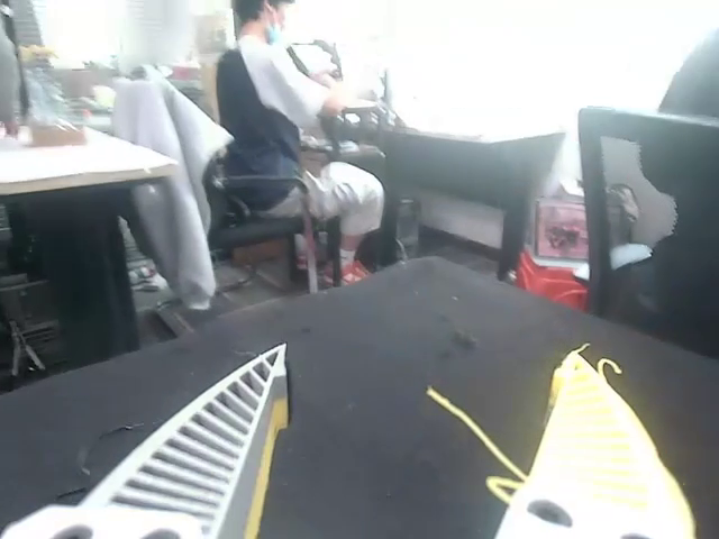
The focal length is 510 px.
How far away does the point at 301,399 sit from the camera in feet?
1.215

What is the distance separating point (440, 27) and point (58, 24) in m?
1.693

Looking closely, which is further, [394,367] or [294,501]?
[394,367]

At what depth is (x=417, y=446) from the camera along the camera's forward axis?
32.7cm

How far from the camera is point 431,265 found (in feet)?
1.969

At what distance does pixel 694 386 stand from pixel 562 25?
2.052 metres

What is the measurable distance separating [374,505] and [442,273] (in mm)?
334

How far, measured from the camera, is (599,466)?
0.281 ft

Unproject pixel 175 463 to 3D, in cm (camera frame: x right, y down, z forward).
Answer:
(-2.8, 3.3, 8.5)

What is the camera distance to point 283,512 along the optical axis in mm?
280

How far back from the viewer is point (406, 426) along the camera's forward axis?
0.344 metres

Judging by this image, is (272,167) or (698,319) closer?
(698,319)

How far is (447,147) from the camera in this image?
83.22 inches

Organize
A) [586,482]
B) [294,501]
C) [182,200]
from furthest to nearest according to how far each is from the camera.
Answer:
[182,200], [294,501], [586,482]

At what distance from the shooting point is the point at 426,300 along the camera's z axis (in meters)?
0.518

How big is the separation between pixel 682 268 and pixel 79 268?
1.197 meters

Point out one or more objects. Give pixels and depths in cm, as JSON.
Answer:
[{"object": "black cloth-covered desk", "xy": [382, 325], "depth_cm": 46.9}]

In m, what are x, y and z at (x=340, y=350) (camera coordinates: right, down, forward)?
(-0.004, 0.074, 0.430)
